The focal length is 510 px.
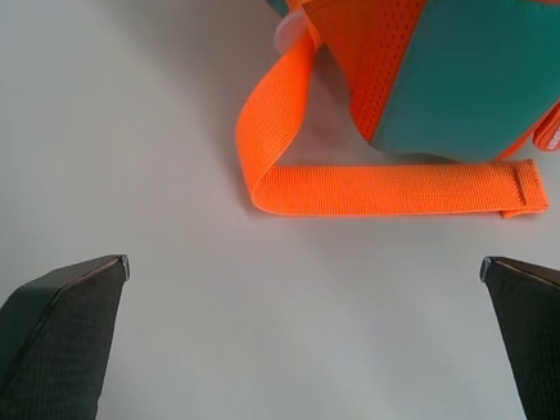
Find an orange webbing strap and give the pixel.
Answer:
(378, 180)

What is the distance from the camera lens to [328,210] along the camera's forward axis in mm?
200

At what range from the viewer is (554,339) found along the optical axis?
0.258 feet

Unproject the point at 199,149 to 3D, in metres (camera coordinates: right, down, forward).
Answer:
(-0.034, -0.026, 0.218)

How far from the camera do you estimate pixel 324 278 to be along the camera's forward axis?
19.6cm

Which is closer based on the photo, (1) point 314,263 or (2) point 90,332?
(2) point 90,332

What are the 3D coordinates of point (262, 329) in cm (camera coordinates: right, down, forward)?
(-0.6, 4.4, 18.7)

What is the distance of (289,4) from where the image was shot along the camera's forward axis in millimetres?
207

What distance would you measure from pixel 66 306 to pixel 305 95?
135 millimetres

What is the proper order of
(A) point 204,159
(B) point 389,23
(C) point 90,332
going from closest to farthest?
(C) point 90,332 < (B) point 389,23 < (A) point 204,159

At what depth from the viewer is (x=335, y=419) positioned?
17.2cm

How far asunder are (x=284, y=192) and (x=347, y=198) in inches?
0.99

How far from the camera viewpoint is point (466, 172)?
207 millimetres

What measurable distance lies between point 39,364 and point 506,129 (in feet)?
0.514

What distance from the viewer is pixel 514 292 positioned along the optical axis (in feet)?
0.305

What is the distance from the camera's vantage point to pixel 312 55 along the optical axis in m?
0.193

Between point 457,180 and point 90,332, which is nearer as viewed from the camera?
point 90,332

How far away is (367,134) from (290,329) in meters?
0.078
